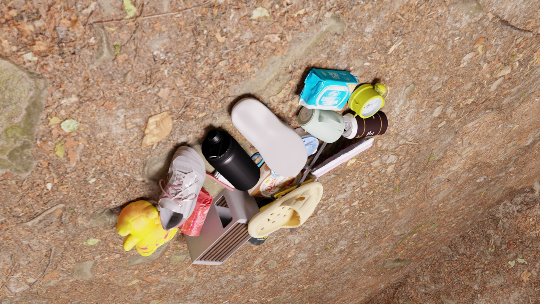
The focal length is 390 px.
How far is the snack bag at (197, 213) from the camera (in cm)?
109.0
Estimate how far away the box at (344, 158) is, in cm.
114.7
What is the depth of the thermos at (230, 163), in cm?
97.0
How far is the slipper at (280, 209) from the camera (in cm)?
111.4
